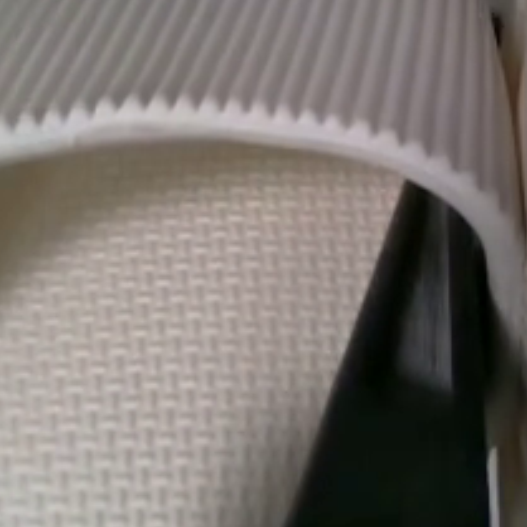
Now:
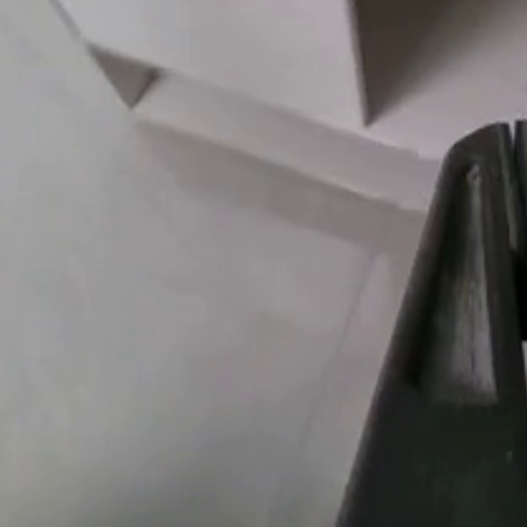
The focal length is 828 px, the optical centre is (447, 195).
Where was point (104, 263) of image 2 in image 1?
out of view
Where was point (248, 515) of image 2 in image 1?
out of view
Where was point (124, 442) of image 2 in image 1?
out of view
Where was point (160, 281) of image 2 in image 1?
out of view
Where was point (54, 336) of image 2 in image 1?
out of view
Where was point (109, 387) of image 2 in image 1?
out of view
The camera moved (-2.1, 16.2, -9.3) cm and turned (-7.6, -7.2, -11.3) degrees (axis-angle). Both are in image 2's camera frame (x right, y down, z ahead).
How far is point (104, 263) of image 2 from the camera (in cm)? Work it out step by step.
In image 1: out of view, so can't triangulate
Estimated depth: about 80.5 cm
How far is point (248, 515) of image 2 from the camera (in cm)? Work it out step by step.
In image 1: out of view, so can't triangulate
Estimated depth: about 71.6 cm
